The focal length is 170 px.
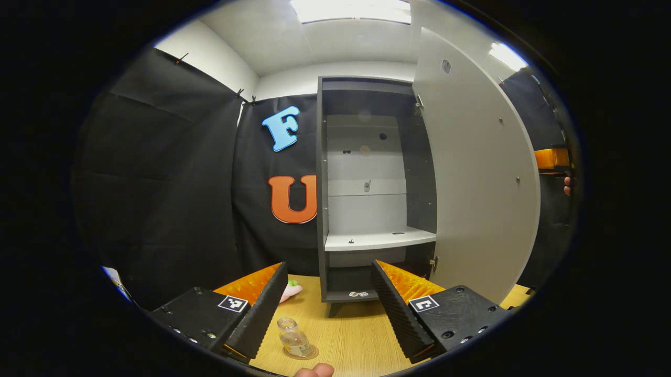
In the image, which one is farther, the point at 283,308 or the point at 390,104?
the point at 390,104

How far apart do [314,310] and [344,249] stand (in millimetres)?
349

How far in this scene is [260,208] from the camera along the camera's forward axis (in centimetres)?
87.6

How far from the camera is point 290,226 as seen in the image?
85.2 centimetres

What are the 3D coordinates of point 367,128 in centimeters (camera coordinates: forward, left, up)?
(73.2, -16.3, 32.9)

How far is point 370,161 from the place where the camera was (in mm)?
703

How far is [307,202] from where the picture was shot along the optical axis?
2.820 feet

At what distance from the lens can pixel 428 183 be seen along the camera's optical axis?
0.48 m

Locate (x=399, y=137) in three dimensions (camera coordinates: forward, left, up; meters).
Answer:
(0.711, -0.313, 0.278)

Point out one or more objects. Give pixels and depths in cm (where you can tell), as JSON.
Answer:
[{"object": "grey cabinet", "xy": [367, 189], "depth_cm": 68.7}, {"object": "small clear bottle", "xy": [293, 339]}, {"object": "table", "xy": [356, 335]}]

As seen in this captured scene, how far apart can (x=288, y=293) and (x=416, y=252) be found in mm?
513

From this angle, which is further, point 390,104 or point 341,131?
point 341,131

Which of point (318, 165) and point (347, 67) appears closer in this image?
point (318, 165)

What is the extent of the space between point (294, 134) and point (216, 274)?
1.06 metres

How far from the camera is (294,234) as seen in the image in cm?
84.1

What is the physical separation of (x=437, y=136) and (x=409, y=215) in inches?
15.68

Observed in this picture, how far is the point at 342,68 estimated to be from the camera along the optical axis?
140.6 cm

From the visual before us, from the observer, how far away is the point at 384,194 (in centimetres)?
68.4
